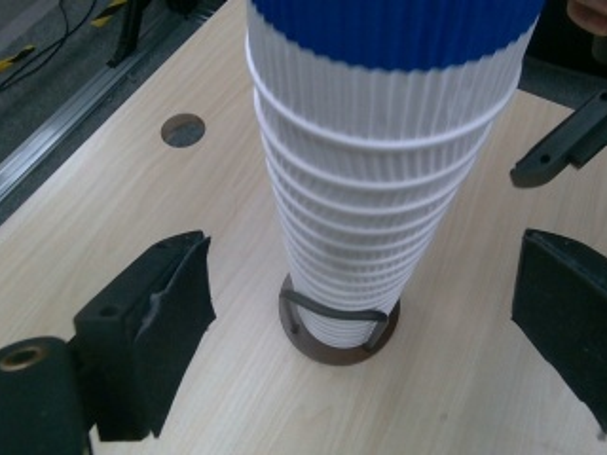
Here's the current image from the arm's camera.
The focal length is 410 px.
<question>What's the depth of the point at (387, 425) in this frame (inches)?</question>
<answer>I'd say 13.0 in.</answer>
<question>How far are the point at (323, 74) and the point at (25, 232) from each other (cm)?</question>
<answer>About 42.8 cm, straight-line.</answer>
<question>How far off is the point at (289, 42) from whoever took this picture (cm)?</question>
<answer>8.9 cm.</answer>
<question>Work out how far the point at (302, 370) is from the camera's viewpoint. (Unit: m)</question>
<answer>About 0.351 m.</answer>
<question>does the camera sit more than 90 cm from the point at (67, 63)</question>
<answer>yes</answer>
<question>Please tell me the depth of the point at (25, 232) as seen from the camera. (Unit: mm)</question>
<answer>415 mm or so.</answer>
